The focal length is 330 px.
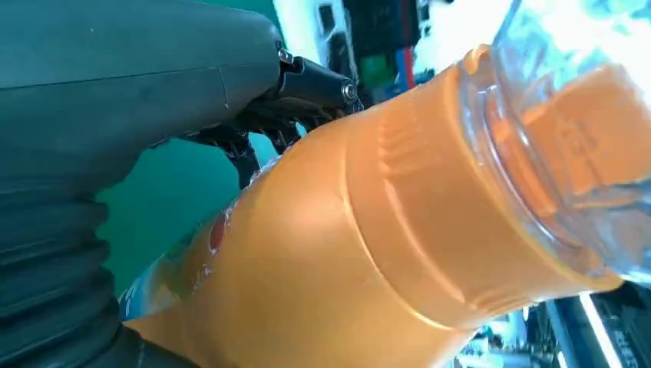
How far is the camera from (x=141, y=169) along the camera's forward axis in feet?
1.13

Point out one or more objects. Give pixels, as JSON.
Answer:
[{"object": "bottle", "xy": [368, 230]}]
